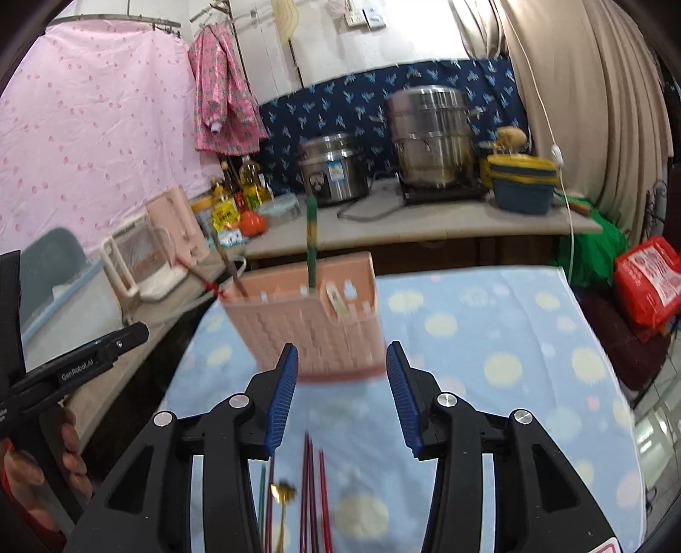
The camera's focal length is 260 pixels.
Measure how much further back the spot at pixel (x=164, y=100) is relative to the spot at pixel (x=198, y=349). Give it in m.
0.257
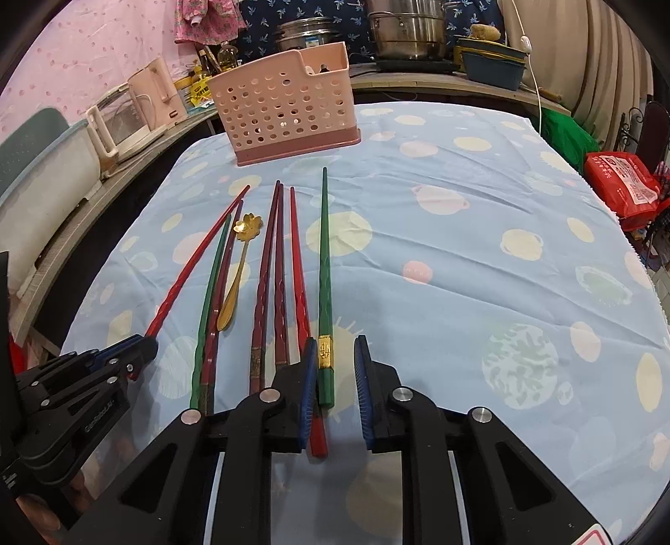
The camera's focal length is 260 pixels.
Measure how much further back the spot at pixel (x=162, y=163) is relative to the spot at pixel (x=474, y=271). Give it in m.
0.382
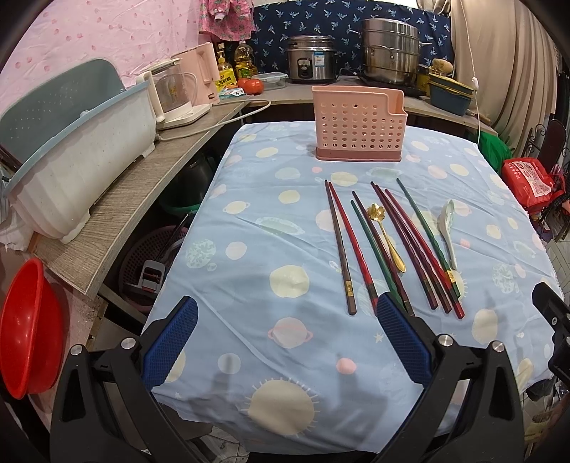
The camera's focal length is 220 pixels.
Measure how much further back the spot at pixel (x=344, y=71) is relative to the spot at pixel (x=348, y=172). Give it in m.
0.639
